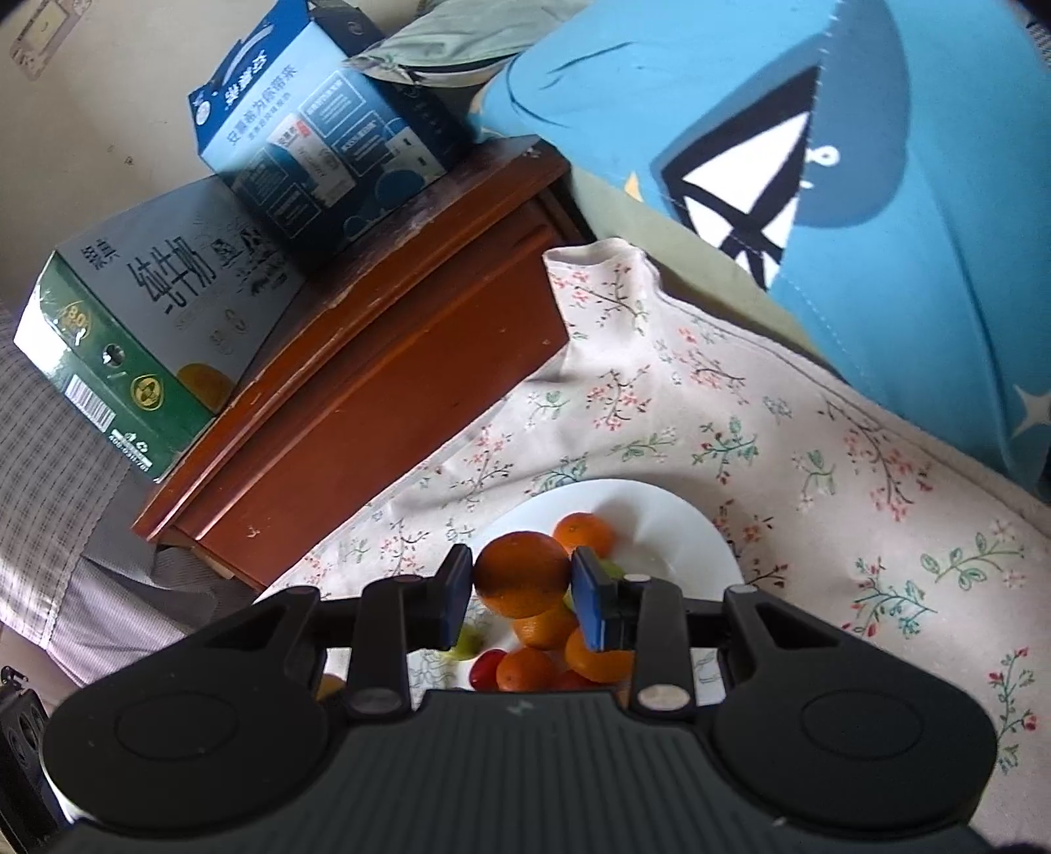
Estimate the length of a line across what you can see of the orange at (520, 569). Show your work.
Real size ≈ 2.6 cm
Opposite edges: (505, 535), (539, 613)
Size in the image = sqrt((539 - 505)^2 + (613 - 535)^2) = 85 px
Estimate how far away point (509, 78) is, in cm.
26.6
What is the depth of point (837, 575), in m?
0.18
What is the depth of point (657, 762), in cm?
4.5
